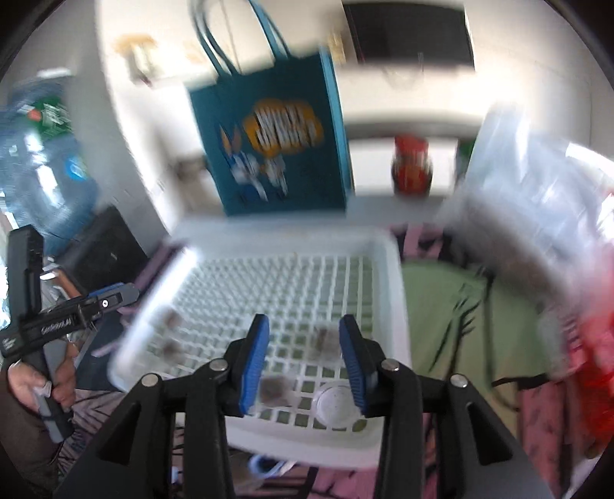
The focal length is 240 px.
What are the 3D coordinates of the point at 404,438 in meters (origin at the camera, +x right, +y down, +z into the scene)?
(0.026, 0.046, 0.044)

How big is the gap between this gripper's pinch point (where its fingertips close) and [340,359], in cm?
9.0

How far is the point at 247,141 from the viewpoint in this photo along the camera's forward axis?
0.381 meters

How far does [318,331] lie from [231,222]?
327mm

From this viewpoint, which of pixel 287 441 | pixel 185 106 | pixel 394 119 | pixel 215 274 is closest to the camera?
pixel 287 441

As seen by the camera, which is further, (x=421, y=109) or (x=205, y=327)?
(x=421, y=109)

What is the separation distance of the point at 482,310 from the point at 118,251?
0.682m

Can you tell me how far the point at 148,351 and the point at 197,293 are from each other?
0.107 m

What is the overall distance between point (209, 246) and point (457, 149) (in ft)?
1.519

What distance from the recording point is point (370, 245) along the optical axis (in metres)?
0.282

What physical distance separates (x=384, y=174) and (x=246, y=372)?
21.27 inches

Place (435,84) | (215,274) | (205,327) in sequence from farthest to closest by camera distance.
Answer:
(435,84)
(215,274)
(205,327)

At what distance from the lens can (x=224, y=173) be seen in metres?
0.423

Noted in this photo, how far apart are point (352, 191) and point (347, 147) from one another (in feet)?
0.299

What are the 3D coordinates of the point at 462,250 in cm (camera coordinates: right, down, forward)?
(21.6, -1.3, 27.0)

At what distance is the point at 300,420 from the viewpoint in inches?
6.18

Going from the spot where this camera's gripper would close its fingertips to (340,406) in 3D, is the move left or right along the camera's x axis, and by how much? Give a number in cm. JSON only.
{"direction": "right", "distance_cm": 2.8}

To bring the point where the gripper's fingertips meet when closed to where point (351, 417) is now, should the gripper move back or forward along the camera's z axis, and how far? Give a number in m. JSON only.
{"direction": "forward", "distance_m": 0.023}

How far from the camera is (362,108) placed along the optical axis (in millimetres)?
1189

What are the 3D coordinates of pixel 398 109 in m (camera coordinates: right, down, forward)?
(0.570, -0.909, 1.137)

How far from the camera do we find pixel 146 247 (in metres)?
0.535

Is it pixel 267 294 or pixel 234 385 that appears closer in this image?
pixel 234 385

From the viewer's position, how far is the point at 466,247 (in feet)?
0.892

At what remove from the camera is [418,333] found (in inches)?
8.07

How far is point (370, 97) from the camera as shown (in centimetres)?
112.6

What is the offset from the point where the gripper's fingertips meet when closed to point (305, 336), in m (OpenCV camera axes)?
(0.000, 0.039, 0.092)

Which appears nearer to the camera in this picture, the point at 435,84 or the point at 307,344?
the point at 307,344
